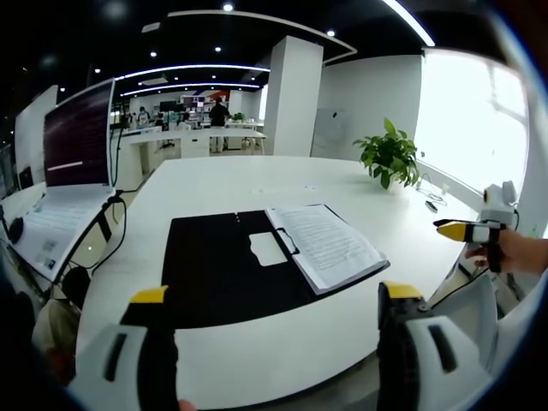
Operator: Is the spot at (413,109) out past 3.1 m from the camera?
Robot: no
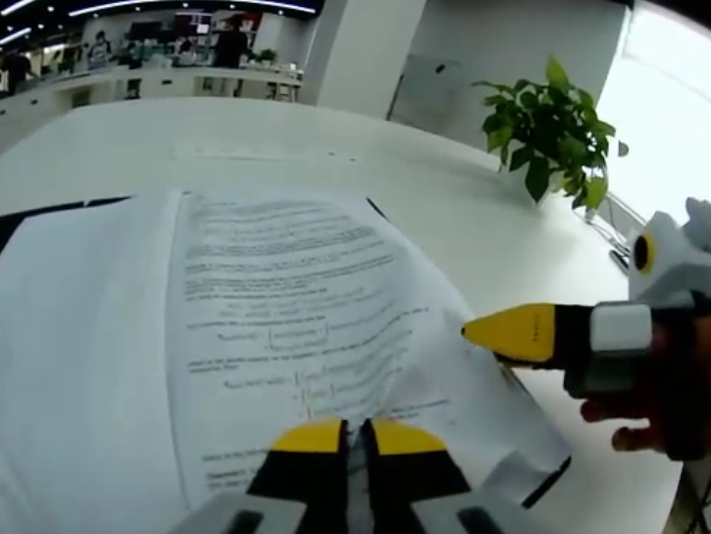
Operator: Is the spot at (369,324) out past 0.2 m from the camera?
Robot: no
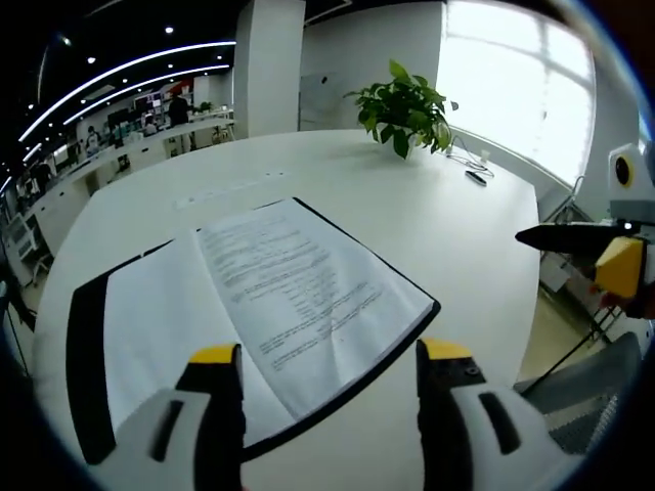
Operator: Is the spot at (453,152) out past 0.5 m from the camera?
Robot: yes
